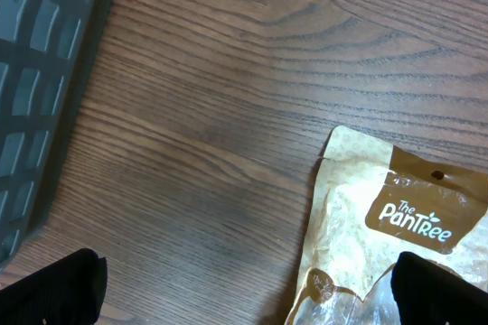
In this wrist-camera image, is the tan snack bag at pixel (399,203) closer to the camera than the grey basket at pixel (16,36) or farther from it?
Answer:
farther
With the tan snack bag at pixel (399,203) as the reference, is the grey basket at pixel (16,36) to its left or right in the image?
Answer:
left
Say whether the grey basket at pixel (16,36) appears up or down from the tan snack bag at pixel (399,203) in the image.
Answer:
up
